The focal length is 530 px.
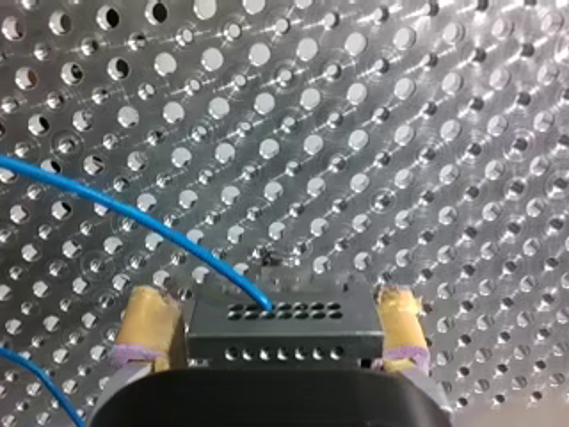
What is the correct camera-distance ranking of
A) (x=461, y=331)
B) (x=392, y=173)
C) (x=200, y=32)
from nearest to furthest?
(x=200, y=32)
(x=392, y=173)
(x=461, y=331)

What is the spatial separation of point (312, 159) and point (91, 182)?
0.333 feet

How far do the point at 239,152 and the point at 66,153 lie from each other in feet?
0.25

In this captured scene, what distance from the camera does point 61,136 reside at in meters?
0.24

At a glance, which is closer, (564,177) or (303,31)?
(303,31)

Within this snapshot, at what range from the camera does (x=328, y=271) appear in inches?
10.32

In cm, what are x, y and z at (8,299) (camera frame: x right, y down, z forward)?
(-13.9, 4.3, 26.4)

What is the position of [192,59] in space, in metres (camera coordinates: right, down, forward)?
(-0.039, -0.065, 0.226)

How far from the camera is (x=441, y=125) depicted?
0.24 m

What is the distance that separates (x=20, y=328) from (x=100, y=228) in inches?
2.90

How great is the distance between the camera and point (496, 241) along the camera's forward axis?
0.849 feet

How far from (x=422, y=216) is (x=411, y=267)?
0.088 feet

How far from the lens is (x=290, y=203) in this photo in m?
0.25

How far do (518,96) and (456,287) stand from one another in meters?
0.09

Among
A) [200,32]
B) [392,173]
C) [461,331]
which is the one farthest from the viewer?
[461,331]

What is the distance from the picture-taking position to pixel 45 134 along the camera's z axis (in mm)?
236

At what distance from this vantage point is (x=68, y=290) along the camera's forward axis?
0.863 feet

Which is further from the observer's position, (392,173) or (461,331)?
(461,331)

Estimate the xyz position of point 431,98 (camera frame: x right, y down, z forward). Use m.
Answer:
(0.063, -0.049, 0.235)

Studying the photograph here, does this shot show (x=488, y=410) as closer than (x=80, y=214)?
No

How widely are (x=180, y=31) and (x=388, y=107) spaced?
94mm

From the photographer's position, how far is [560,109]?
23.8cm

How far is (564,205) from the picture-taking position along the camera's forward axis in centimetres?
25.4
